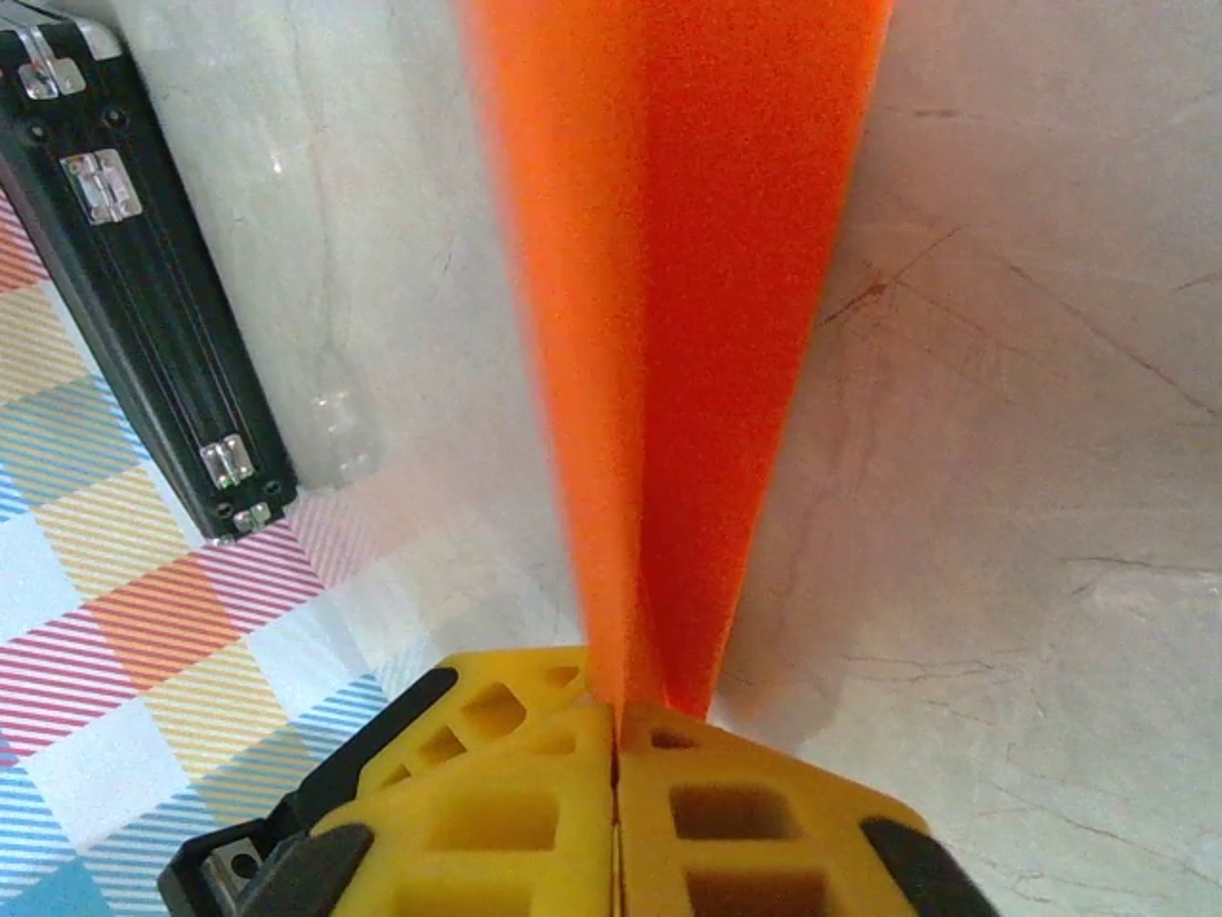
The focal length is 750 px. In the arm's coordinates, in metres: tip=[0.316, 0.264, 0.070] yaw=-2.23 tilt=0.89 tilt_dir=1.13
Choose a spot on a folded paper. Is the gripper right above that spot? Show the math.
Folded paper: pixel (669, 289)
Going straight down, the gripper lands at: (888, 535)
Error right in the picture ≈ -0.038 m
Error up in the picture ≈ 0.035 m
Picture right, in the arm's axes = (cos(yaw), sin(yaw)) = (cos(-2.23), sin(-2.23)) = (-0.612, -0.790)
Picture up, in the arm's axes = (-sin(yaw), cos(yaw)) = (0.790, -0.612)
Move = error right × picture right + error up × picture up = -0.038 × (-0.612, -0.790) + 0.035 × (0.790, -0.612) = (0.051, 0.009) m
Goal = tip + move = (0.316, 0.264) + (0.051, 0.009) = (0.367, 0.273) m
Length of the move = √(0.051² + 0.009²) = 0.052 m
Lined up (within 0.02 m)? 0.052 ≥ 0.02, so no
